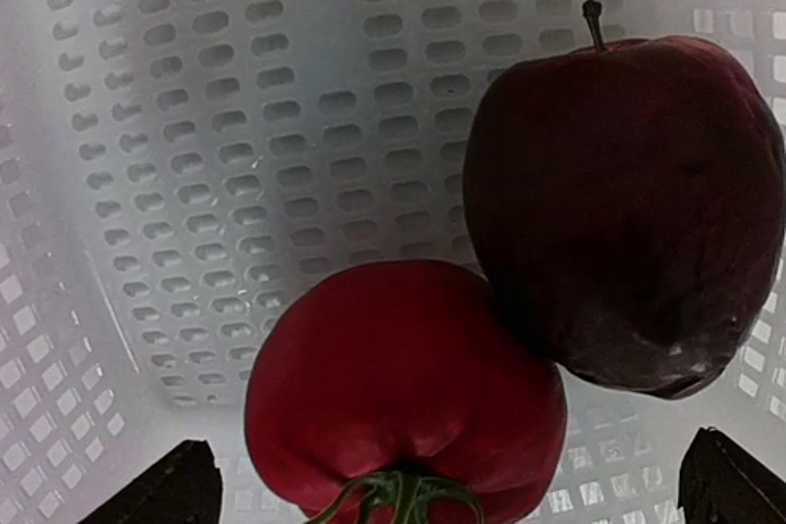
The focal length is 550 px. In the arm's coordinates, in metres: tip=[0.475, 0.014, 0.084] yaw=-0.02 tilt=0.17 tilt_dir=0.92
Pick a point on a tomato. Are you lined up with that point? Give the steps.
Tomato: at (405, 399)
Spot straight below the gripper: (443, 444)
Error right in the picture: about -0.007 m
Error up in the picture: about 0.010 m
Picture right, in the arm's axes = (cos(yaw), sin(yaw)) = (cos(-0.02), sin(-0.02)) = (1.000, -0.020)
Picture up, in the arm's axes = (-sin(yaw), cos(yaw)) = (0.020, 1.000)
Move = error right * picture right + error up * picture up = -0.007 * (1.000, -0.020) + 0.010 * (0.020, 1.000) = (-0.007, 0.010) m
Target = tip + move = (0.475, 0.014) + (-0.007, 0.010) = (0.468, 0.024) m
Length of the move = sqrt((-0.007)^2 + 0.010^2) = 0.012 m
Lined up (within 0.02 m)? 0.012 < 0.02, so yes
